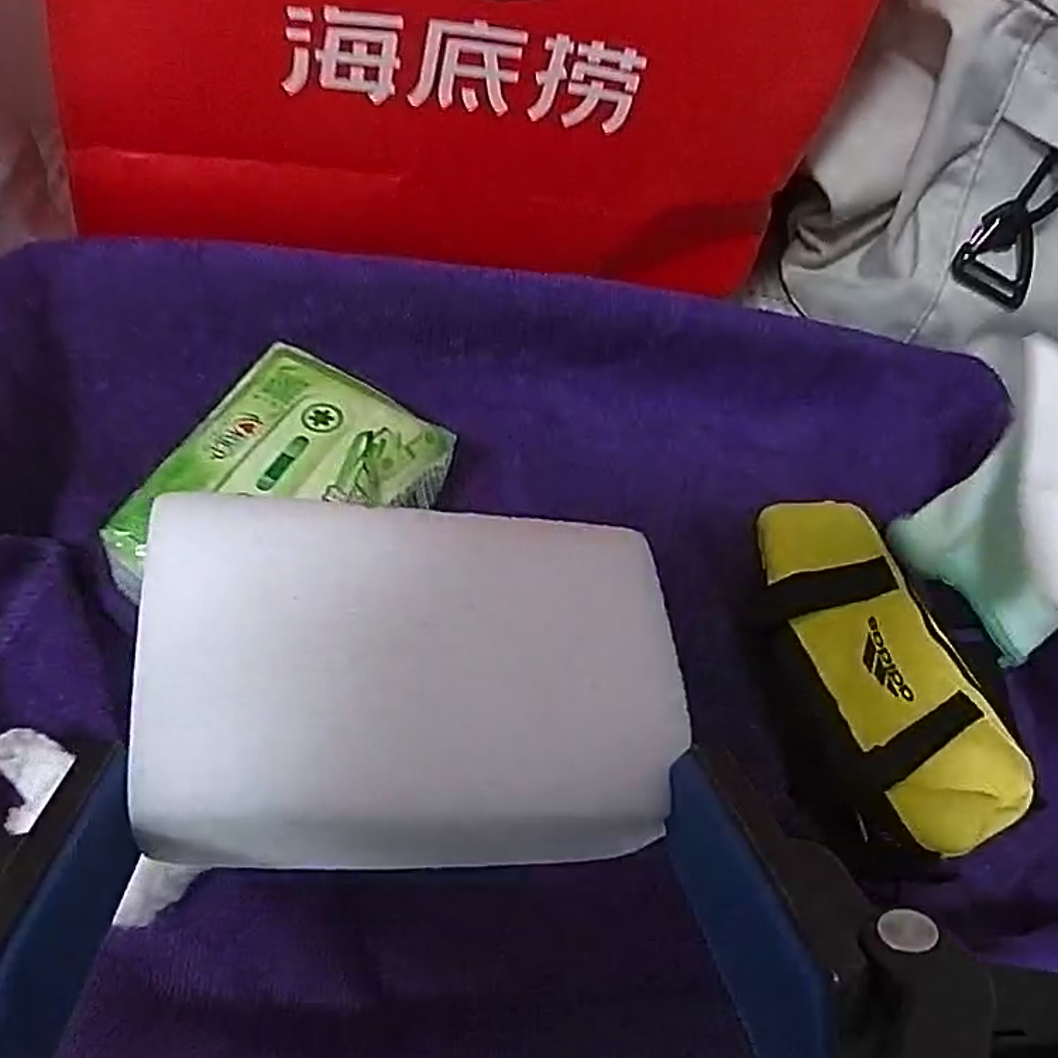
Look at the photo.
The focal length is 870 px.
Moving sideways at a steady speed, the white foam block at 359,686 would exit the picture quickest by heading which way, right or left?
left
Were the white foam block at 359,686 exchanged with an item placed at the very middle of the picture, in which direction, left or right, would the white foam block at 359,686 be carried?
right
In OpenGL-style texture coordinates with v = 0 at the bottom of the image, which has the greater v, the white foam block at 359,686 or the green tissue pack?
the green tissue pack
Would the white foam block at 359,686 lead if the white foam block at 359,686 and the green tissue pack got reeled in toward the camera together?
yes
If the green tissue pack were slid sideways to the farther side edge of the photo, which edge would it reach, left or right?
right
